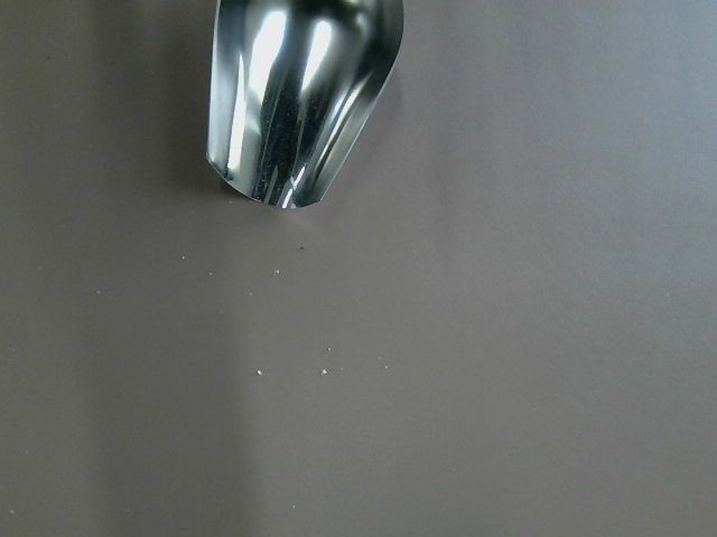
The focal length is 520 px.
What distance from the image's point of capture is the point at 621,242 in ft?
1.058

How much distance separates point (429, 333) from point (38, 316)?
9.22 inches

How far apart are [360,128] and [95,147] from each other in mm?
155

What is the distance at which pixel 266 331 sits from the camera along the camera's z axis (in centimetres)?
31.4

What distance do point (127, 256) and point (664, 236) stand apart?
33.0 cm

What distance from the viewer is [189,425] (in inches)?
12.42

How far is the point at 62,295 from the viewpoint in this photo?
306 mm

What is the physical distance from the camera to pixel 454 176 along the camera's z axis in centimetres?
31.4

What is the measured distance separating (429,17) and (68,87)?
215 mm

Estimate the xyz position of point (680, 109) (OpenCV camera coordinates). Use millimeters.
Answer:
(198, -98, 319)

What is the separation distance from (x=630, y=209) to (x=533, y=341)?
0.102m

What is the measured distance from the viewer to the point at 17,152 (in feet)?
0.984

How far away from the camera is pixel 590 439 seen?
33.0cm

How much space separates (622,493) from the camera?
33.3 centimetres

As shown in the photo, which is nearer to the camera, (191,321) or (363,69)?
(363,69)

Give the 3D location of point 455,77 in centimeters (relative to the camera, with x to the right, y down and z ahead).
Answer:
(5.7, -11.4, 31.1)

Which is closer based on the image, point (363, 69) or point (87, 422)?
point (363, 69)

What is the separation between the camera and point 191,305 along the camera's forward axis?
0.311 meters

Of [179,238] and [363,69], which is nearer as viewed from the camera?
[363,69]

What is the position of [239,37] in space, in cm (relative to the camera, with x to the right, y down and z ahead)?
(-6.3, -12.1, 27.2)

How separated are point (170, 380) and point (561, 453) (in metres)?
0.248
